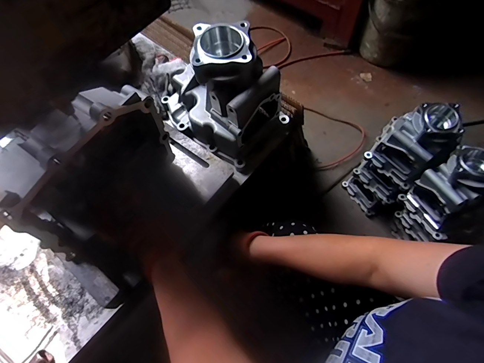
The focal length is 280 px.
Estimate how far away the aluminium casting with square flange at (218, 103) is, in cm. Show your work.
Edges: (193, 25), (289, 122)
Physical size ≈ 25.0 cm
Size in the image = √((289 - 193)² + (122 - 25)²) = 136 px
Distance from the camera = focal length · physical size / size in the image = 280 · 25.0 / 136 = 51.5 cm
